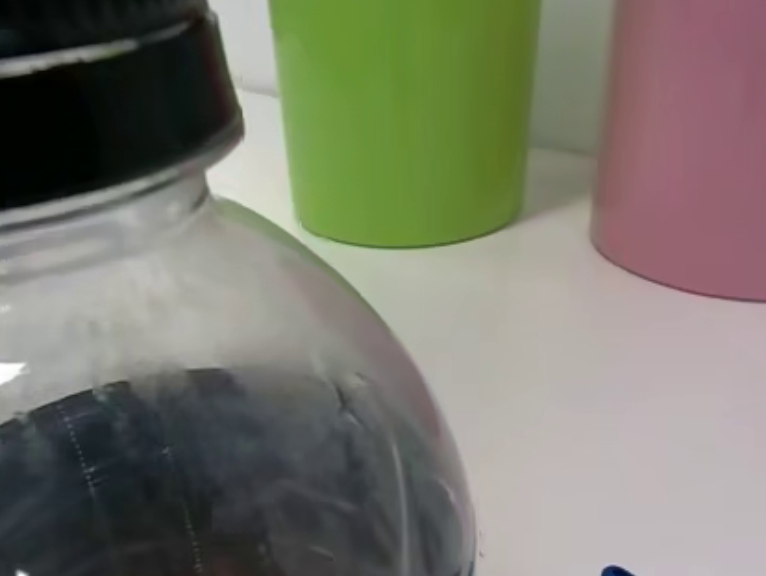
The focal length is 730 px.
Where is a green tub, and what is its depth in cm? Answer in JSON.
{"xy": [407, 4], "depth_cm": 34.8}
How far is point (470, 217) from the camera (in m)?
0.416
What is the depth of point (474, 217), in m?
0.417
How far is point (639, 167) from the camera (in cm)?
35.1
